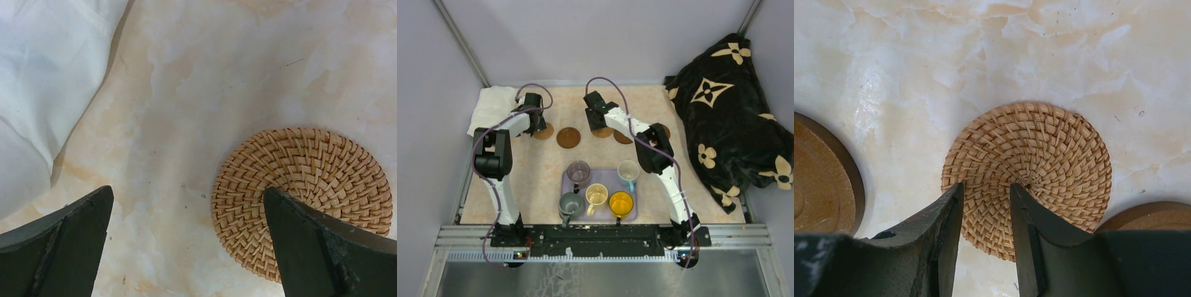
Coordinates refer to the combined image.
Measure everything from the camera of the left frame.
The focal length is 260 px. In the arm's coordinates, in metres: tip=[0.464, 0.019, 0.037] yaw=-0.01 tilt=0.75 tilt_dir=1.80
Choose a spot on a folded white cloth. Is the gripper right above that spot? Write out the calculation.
Folded white cloth: pixel (28, 86)
Going straight down, the gripper lands at: (194, 186)
Gap right in the picture ≈ -0.094 m
Gap up in the picture ≈ 0.062 m
Picture right, in the arm's axes = (cos(yaw), sin(yaw)) = (cos(-0.01), sin(-0.01)) = (1.000, -0.010)
Picture up, in the arm's axes = (-sin(yaw), cos(yaw)) = (0.010, 1.000)
Move = gap right × picture right + gap up × picture up = -0.094 × (1.000, -0.010) + 0.062 × (0.010, 1.000) = (-0.093, 0.063) m
Goal = tip + move = (0.464, 0.019) + (-0.093, 0.063) = (0.371, 0.082) m
Length of the move = √((-0.093)² + 0.063²) = 0.112 m
Lined up (within 0.02 m)? 0.112 ≥ 0.02, so no
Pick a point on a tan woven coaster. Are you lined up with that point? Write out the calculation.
Tan woven coaster: pixel (317, 177)
Going straight down, the gripper lands at: (194, 186)
Gap right in the picture ≈ 0.070 m
Gap up in the picture ≈ 0.011 m
Picture right, in the arm's axes = (cos(yaw), sin(yaw)) = (cos(-0.01), sin(-0.01)) = (1.000, -0.010)
Picture up, in the arm's axes = (-sin(yaw), cos(yaw)) = (0.010, 1.000)
Move = gap right × picture right + gap up × picture up = 0.070 × (1.000, -0.010) + 0.011 × (0.010, 1.000) = (0.070, 0.010) m
Goal = tip + move = (0.464, 0.019) + (0.070, 0.010) = (0.534, 0.029) m
Length of the move = √(0.070² + 0.010²) = 0.071 m
Lined up (within 0.02 m)? 0.071 ≥ 0.02, so no
